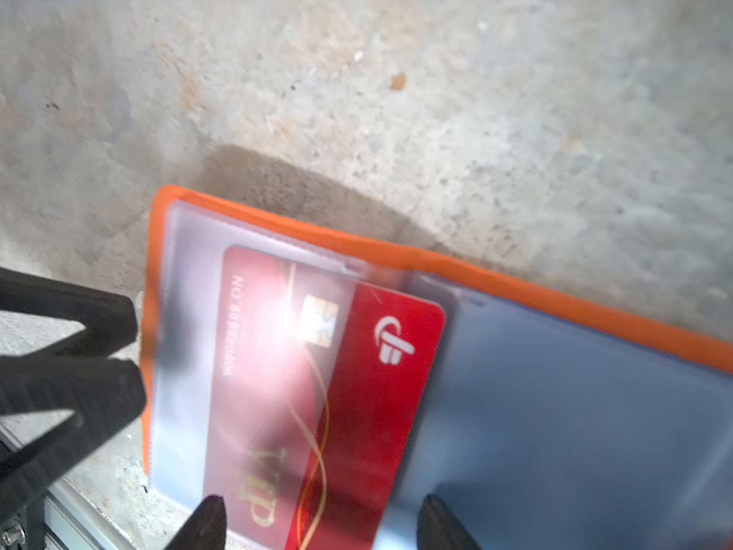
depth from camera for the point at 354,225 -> about 10.0 cm
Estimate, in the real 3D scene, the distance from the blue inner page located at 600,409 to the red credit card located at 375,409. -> about 4.5 cm
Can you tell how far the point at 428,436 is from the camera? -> about 8.6 cm
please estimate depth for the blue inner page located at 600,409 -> about 7.7 cm
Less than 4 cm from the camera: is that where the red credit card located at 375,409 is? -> no
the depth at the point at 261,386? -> about 9.1 cm
